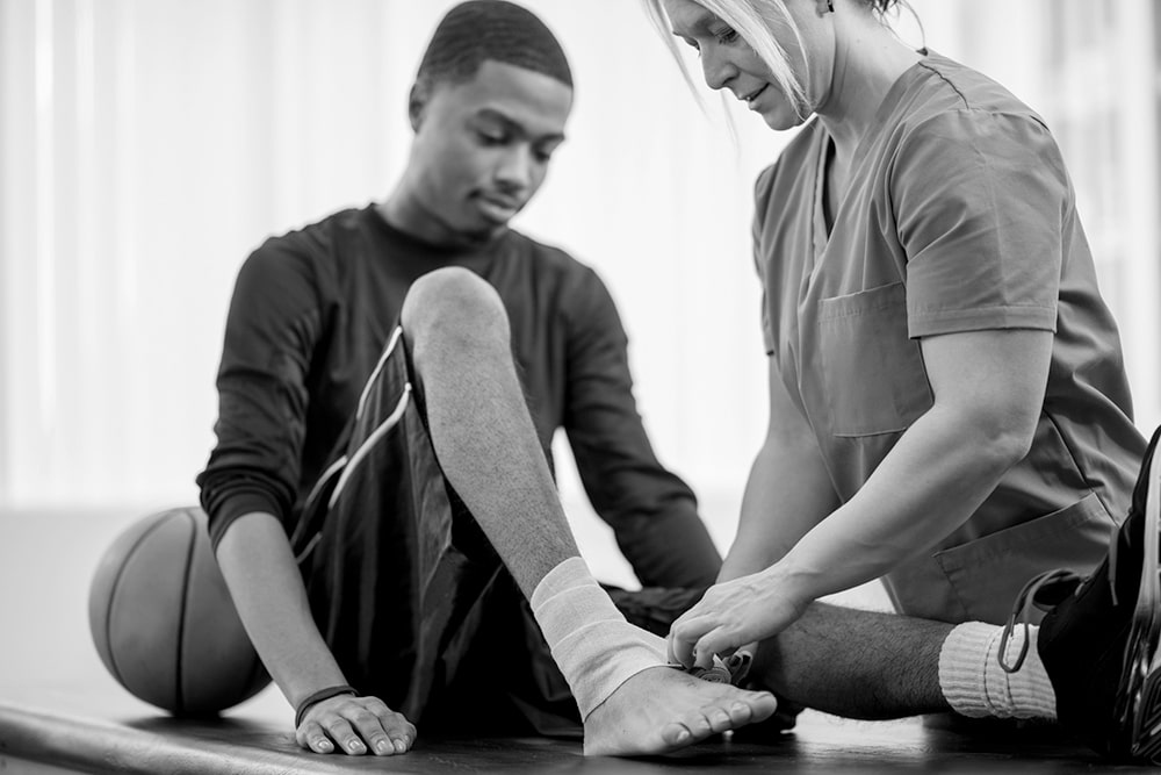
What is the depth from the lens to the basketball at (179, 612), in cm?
269.3
